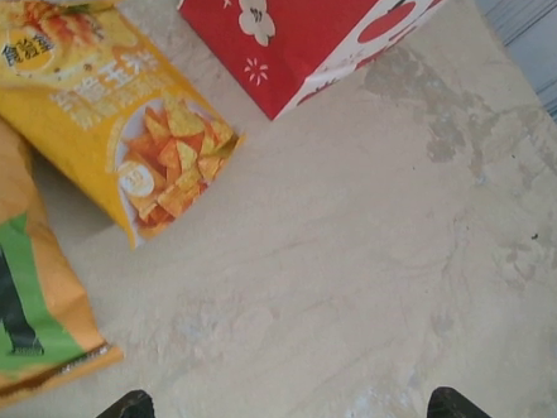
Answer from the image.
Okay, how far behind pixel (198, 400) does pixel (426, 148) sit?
6.7 in.
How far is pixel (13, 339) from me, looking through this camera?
8.5 in.
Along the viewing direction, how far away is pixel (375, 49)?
14.1 in.
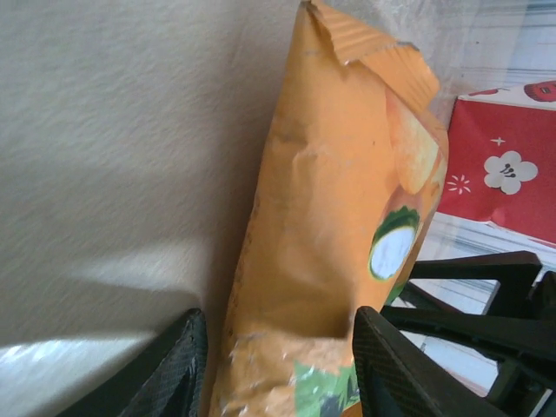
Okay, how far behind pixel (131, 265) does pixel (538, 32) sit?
20.3 in.
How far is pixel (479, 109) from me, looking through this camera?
11.5 in.
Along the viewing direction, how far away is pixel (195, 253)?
3.5 in.
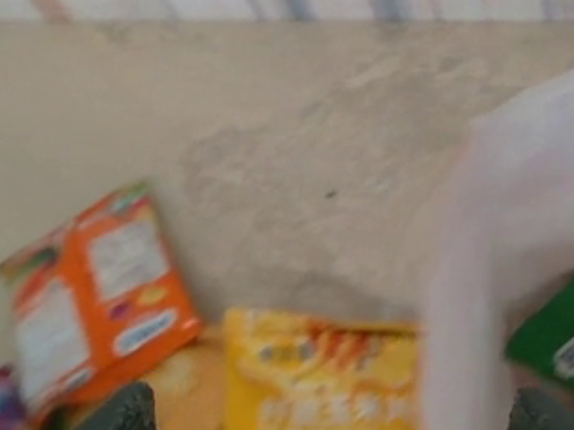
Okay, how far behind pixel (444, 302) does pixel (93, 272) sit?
13.0 in.
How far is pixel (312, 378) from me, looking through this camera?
17.7 in.
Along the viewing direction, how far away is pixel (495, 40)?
22.3 in.
